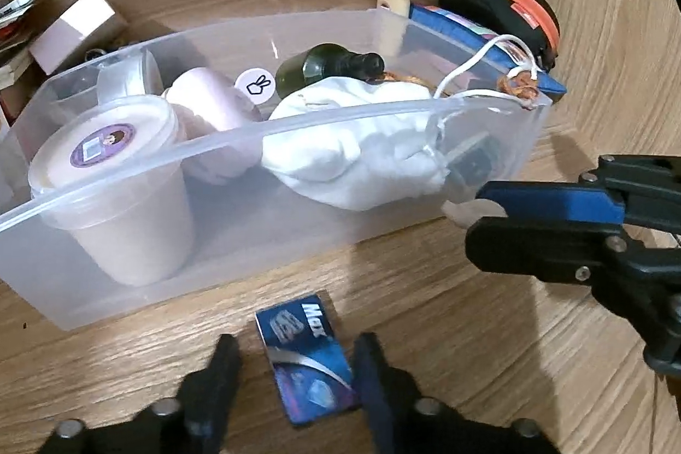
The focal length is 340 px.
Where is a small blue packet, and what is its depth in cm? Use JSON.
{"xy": [309, 365], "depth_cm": 12.0}
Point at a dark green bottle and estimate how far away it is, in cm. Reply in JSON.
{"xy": [321, 62], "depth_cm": 17.2}
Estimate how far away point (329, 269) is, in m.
0.153
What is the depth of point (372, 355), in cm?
10.1
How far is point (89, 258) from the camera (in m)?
0.104
